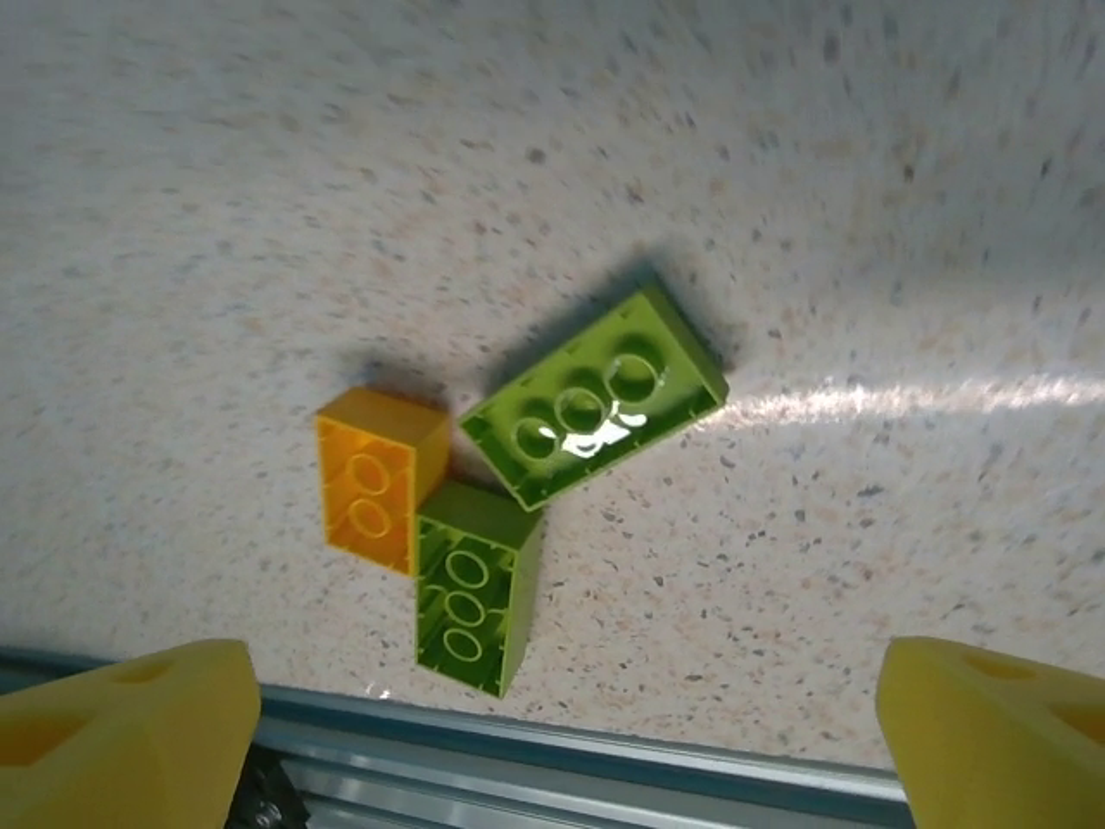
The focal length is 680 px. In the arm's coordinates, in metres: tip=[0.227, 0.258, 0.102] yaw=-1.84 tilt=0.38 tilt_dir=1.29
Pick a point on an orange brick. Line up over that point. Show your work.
Orange brick: pixel (382, 479)
Spot straight below the gripper: (684, 438)
Offset right in the picture ≈ -0.083 m
Offset up in the picture ≈ -0.026 m
Picture right, in the arm's axes = (cos(yaw), sin(yaw)) = (cos(-1.84), sin(-1.84)) = (-0.266, -0.964)
Picture up, in the arm's axes = (-sin(yaw), cos(yaw)) = (0.964, -0.266)
Move = offset right · picture right + offset up · picture up = -0.083 · (-0.266, -0.964) + (-0.026) · (0.964, -0.266) = (-0.003, 0.087) m
Goal = tip + move = (0.227, 0.258) + (-0.003, 0.087) = (0.224, 0.345) m
Distance to move = √((-0.003)² + 0.087²) = 0.087 m
Already lined up (within 0.02 m)? 0.087 ≥ 0.02, so no
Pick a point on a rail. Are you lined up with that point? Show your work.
Rail: pixel (605, 765)
Spot straight below the gripper: (684, 438)
Offset right in the picture ≈ -0.026 m
Offset up in the picture ≈ -0.165 m
Picture right, in the arm's axes = (cos(yaw), sin(yaw)) = (cos(-1.84), sin(-1.84)) = (-0.266, -0.964)
Picture up, in the arm's axes = (-sin(yaw), cos(yaw)) = (0.964, -0.266)
Move = offset right · picture right + offset up · picture up = -0.026 · (-0.266, -0.964) + (-0.165) · (0.964, -0.266) = (-0.152, 0.069) m
Goal = tip + move = (0.227, 0.258) + (-0.152, 0.069) = (0.075, 0.327) m
Distance to move = √((-0.152)² + 0.069²) = 0.167 m
Lined up (within 0.02 m)? 0.167 ≥ 0.02, so no
